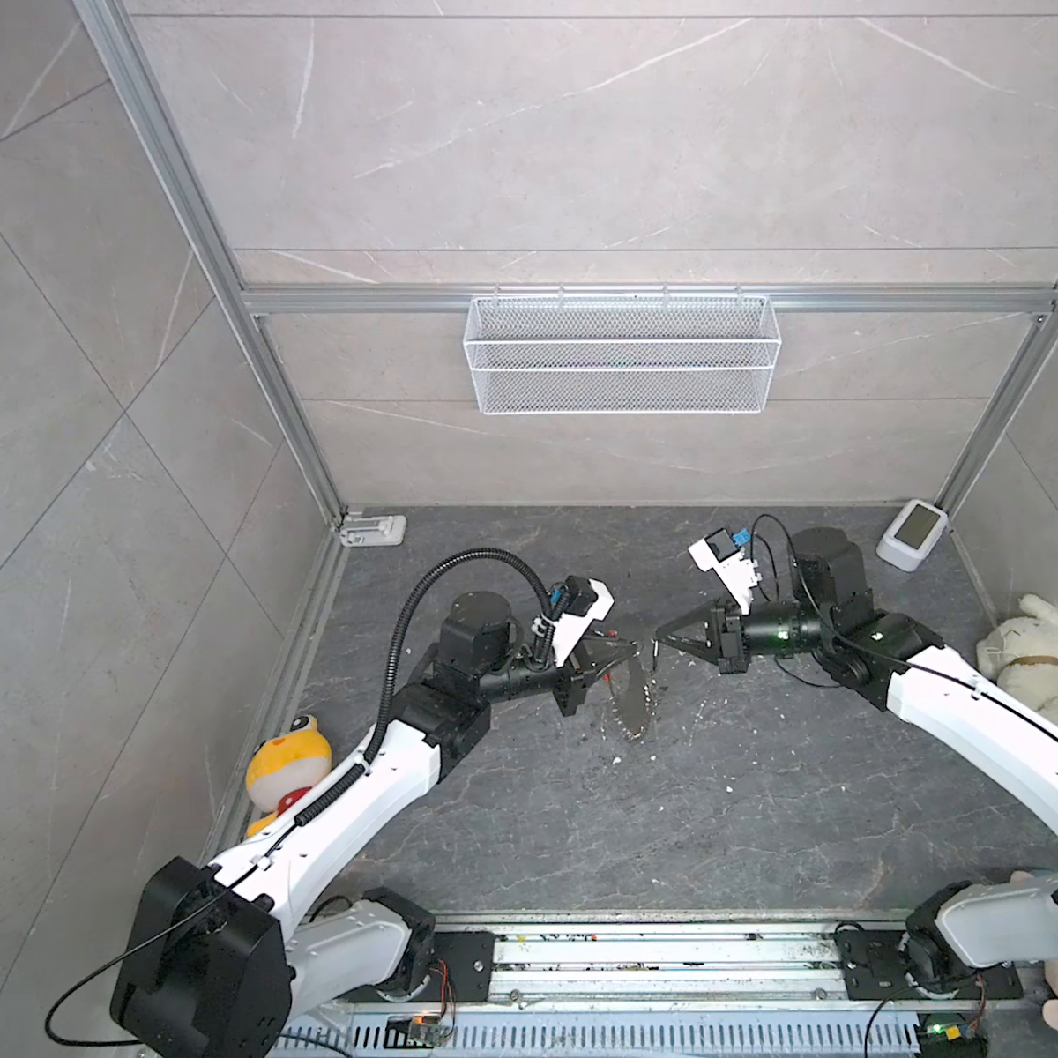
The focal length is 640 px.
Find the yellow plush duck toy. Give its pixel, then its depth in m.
(283, 765), 0.831 m
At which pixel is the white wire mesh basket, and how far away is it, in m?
(551, 361), 0.904 m
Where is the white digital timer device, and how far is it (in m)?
(905, 543), 1.125 m
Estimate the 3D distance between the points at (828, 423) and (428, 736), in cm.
88.2
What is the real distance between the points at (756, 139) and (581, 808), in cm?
88.9
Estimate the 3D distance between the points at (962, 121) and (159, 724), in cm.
124.3
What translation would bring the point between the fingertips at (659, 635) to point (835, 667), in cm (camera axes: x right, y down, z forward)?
15.6, 1.6, -12.5
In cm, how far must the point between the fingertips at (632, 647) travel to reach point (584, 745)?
26.1
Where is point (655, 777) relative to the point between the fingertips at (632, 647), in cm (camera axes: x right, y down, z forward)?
3.7, 20.3, 16.1
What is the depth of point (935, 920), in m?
0.646
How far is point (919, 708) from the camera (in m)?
0.549
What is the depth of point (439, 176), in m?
0.820
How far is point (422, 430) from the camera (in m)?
1.130
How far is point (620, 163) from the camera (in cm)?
81.8
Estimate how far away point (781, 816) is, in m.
0.869
